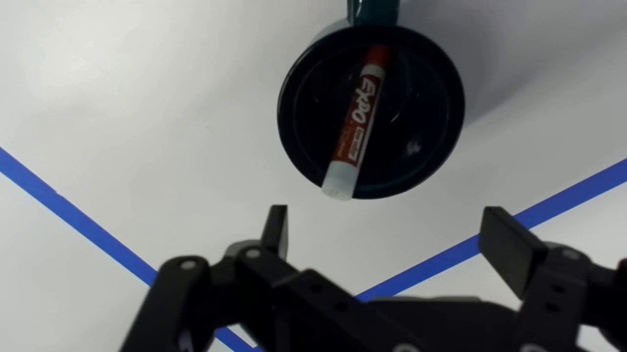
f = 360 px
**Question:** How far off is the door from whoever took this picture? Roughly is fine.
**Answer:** not visible

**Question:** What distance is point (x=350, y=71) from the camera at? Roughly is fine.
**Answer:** about 26cm

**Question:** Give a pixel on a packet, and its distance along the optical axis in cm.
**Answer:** no packet visible

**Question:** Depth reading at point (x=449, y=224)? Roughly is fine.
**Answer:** about 35cm

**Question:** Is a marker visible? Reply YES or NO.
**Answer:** YES

